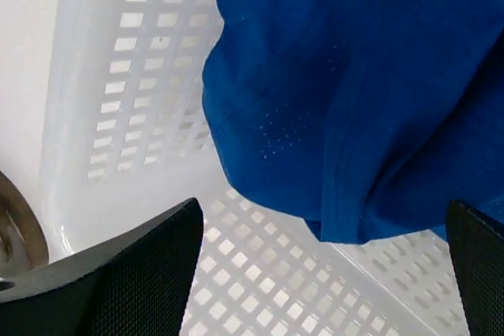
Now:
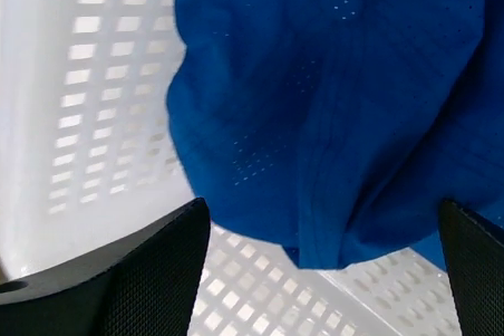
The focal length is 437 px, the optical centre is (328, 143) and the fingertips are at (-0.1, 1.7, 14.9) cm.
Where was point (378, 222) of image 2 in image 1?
[399, 198]
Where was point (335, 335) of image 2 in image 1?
[352, 313]
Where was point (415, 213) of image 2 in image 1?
[438, 191]
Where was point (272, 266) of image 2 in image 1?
[293, 244]
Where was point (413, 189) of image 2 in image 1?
[435, 164]
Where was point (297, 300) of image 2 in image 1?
[316, 278]
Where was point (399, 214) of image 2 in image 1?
[421, 189]
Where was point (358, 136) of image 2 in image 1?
[385, 110]
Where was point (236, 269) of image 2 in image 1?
[259, 244]
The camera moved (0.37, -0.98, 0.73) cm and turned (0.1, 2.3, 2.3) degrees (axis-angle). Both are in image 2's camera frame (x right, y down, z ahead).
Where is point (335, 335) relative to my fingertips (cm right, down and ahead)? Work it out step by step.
In image 1: (352, 313)
Lens distortion: small
Without the rotation = (352, 313) rotated by (-0.1, -2.3, -2.3) degrees = (341, 313)
Parallax in y = 313 − 335 = -22 px
Pixels from centre = 313 − 143 = 170 px
Depth = (focal length × move down − pixels from centre × move ahead) ÷ parallax = (437 × (-0.98) − 170 × 0.73) ÷ (-22) = (-428.26 − 124.1) ÷ (-22) = -552.36 ÷ (-22) = 25.1 cm
Right of the camera ≈ 0.4 cm
Down from the camera ≈ 11.3 cm
From the fingertips = (right, down, depth) − fingertips = (0.4, 11.3, 25.1) − (-0.1, 1.7, 14.9) = (0.5, 9.6, 10.2) cm
Between the fingers? no
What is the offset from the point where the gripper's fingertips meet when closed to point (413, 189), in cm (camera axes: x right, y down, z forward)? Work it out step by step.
In image 1: (435, 164)
Lens distortion: small
Without the rotation = (435, 164) rotated by (-0.1, -2.3, -2.3) degrees = (417, 161)
Parallax in y = 161 − 189 = -28 px
Pixels from centre = 161 − 143 = 18 px
Depth = (focal length × move down − pixels from centre × move ahead) ÷ parallax = (437 × (-0.98) − 18 × 0.73) ÷ (-28) = (-428.26 − 13.14) ÷ (-28) = -441.4 ÷ (-28) = 15.8 cm
Right of the camera = (x − centre x) × depth ÷ focal length = (413 − 328) × 15.8 ÷ 437 = 3.1 cm
Down from the camera = (y − centre y) × depth ÷ focal length = (189 − 143) × 15.8 ÷ 437 = 1.7 cm
From the fingertips = (right, down, depth) − fingertips = (3.1, 1.7, 15.8) − (-0.1, 1.7, 14.9) = (3.2, 0.0, 0.9) cm
Between the fingers? maybe
